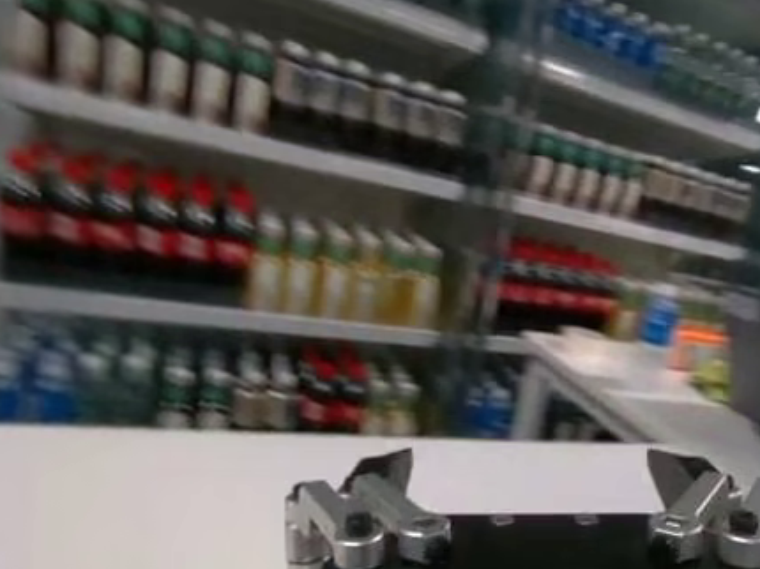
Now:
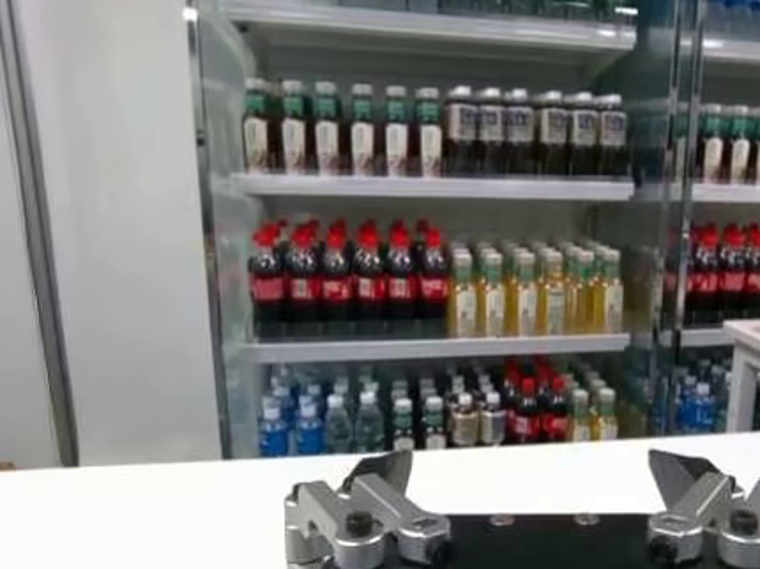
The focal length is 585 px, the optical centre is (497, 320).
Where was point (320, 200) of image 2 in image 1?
[110, 132]
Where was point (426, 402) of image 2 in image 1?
[210, 375]
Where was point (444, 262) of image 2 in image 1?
[251, 228]
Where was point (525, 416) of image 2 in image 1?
[320, 402]
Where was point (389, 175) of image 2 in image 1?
[198, 122]
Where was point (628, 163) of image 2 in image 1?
[461, 164]
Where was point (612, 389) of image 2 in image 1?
[415, 384]
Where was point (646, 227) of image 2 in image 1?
[470, 230]
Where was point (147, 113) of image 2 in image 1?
out of view
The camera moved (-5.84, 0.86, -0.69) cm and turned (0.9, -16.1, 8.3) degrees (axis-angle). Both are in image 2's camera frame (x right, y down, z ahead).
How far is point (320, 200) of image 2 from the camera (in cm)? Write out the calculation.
Match in image 1: (110, 132)
Lens distortion: small
Corrected for the turn = (110, 132) rotated by (-0.9, 16.1, -8.3) degrees = (296, 205)
Parallax in x = 296 - 320 = -24 px
Pixels from centre = 296 - 497 = -201 px
Depth = (focal length * move right - pixels from centre * move ahead) / parallax = (585 * (-5.84) - (-201) * (-0.69)) / (-24) = (-3416.4 - 138.69) / (-24) = -3555.09 / (-24) = 148.1 cm
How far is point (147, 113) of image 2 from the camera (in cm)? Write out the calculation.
Match in image 1: out of view, so can't triangulate
Depth by eye ~ 159.2 cm
